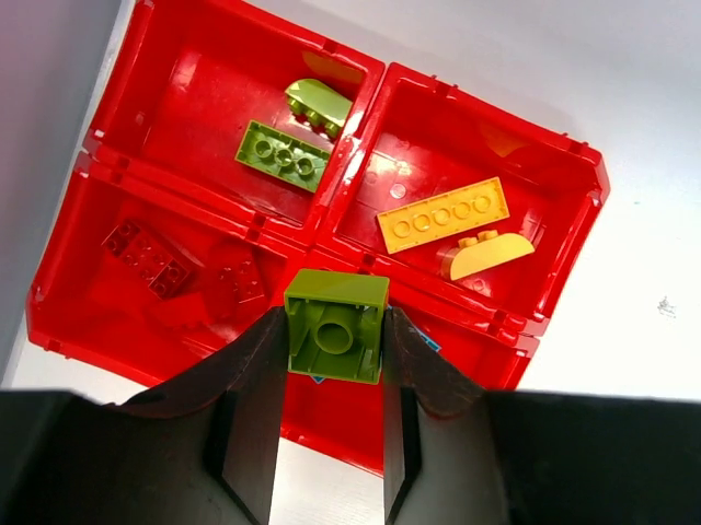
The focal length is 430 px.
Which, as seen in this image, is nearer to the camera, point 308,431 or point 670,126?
point 308,431

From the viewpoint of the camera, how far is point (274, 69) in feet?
0.998

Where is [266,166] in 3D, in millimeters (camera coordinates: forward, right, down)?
(314, -58, -75)

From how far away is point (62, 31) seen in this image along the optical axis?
314 millimetres

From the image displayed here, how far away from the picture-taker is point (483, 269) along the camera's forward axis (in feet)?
1.091

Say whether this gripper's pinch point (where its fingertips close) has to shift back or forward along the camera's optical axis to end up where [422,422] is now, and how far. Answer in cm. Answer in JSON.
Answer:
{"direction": "back", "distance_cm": 9.4}

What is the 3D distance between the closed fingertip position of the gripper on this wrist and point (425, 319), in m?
0.197

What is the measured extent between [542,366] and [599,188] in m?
0.146

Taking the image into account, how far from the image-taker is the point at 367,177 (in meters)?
0.329

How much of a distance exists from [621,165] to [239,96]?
0.301 meters

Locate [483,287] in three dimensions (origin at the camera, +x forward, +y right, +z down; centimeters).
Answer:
(33.4, 10.7, 1.4)

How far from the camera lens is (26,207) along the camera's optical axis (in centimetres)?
33.4

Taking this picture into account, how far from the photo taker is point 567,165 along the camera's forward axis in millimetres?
271

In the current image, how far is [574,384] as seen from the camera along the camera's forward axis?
34.6cm

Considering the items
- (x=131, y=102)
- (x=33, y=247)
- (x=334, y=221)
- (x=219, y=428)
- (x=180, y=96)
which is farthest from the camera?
(x=33, y=247)

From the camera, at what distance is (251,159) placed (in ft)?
1.029

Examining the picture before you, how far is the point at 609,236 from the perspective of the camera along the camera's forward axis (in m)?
0.337

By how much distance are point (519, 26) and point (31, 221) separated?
1.357 ft

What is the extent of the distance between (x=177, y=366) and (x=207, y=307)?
4.7cm

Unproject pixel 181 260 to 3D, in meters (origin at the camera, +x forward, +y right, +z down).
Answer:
(0.321, -0.124, -0.006)

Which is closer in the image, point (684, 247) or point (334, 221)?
point (334, 221)

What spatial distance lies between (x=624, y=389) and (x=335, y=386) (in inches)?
9.32

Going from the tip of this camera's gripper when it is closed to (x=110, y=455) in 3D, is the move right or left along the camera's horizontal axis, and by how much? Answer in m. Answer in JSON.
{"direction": "left", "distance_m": 0.019}

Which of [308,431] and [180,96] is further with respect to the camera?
[180,96]

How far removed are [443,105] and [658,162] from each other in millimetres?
200

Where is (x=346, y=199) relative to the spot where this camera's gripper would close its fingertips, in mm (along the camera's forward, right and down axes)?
(107, 6, -59)

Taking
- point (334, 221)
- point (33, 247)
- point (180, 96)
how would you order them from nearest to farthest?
point (334, 221)
point (180, 96)
point (33, 247)
